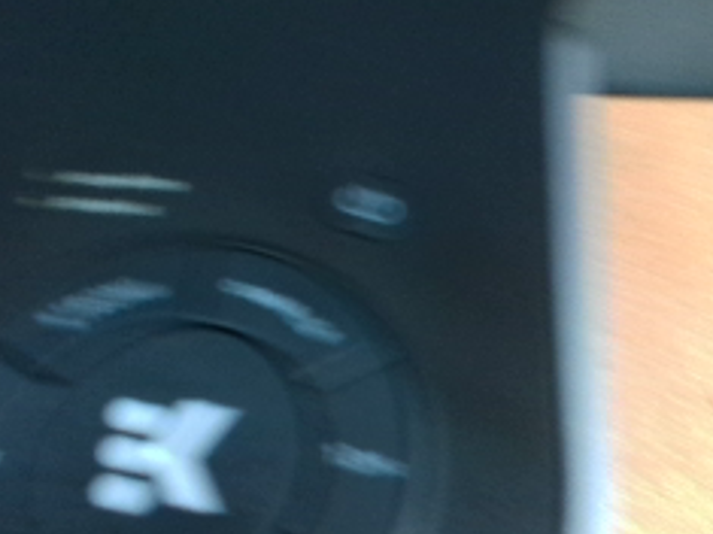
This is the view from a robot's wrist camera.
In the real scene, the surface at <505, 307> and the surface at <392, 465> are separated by 1.2 in, point to point.
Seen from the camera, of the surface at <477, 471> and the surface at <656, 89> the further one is the surface at <656, 89>.
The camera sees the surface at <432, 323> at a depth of 5.3 in.
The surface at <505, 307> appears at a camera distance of 5.4 in.
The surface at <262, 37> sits 6.4 in from the camera.
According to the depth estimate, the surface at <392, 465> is 4.8 in from the camera.
